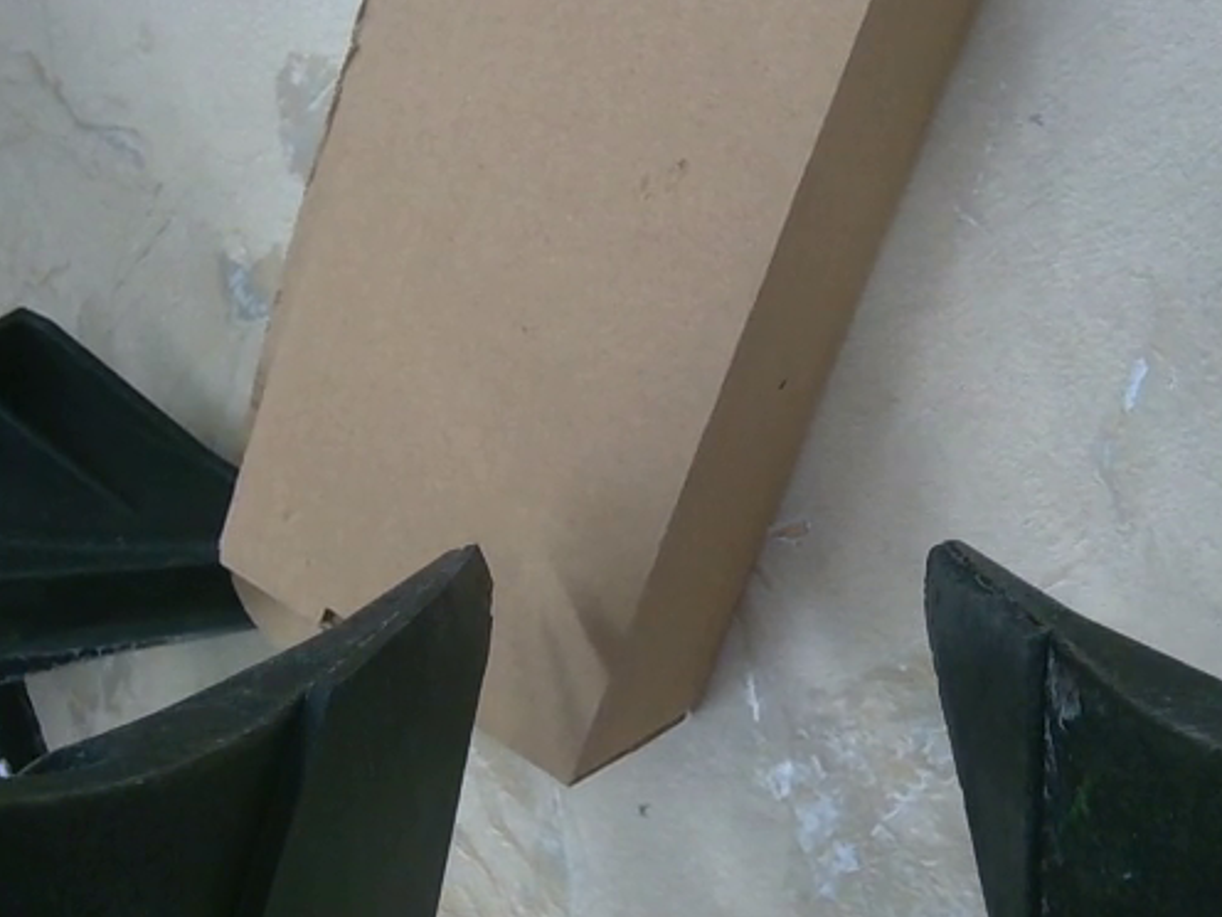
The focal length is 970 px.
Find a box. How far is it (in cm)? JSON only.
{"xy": [639, 85], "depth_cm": 15.8}
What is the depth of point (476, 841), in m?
0.24
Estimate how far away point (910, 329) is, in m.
0.19
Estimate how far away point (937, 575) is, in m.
0.15
